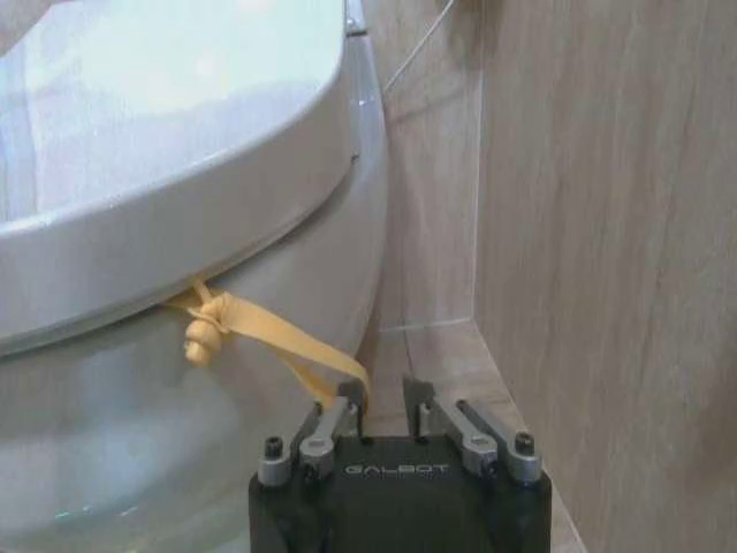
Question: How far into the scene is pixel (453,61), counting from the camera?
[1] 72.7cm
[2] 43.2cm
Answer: [1]

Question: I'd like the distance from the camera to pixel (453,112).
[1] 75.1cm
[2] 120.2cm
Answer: [1]

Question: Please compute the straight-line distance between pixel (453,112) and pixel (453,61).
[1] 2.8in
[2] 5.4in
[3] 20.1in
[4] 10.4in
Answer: [1]

